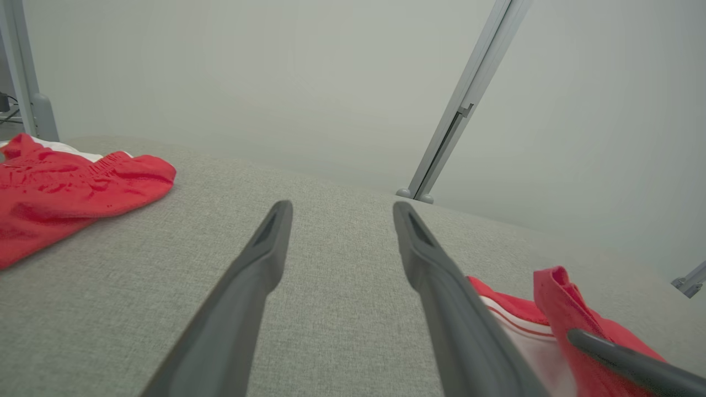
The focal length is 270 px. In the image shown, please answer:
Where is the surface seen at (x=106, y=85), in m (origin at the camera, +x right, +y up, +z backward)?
(-0.591, 0.254, -0.619)

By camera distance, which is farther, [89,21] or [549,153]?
[549,153]

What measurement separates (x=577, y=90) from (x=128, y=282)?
876mm

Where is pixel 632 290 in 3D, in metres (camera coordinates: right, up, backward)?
(0.434, -0.155, -0.395)

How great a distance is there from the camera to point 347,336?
0.20 meters

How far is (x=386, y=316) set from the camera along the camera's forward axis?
228 millimetres

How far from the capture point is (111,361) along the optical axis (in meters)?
0.15

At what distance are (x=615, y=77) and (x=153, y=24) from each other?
1.05m

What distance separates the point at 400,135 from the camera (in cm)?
68.5

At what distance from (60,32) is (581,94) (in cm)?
121.7

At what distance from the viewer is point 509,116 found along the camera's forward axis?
65.6cm

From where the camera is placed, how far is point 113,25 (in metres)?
0.55

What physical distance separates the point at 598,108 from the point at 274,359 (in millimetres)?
867

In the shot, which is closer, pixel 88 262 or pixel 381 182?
pixel 88 262

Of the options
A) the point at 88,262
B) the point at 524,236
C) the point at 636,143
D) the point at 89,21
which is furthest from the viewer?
the point at 636,143

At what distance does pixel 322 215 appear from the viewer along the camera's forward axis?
32.6cm

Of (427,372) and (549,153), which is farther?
(549,153)

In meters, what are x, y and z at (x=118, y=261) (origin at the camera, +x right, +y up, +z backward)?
(-0.183, -0.055, -0.204)

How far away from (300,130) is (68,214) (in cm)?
51.7

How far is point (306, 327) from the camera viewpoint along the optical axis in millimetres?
201

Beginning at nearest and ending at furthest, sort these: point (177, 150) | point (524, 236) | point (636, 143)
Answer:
point (177, 150), point (524, 236), point (636, 143)

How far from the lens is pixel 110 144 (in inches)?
13.58

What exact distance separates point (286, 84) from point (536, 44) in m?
0.56
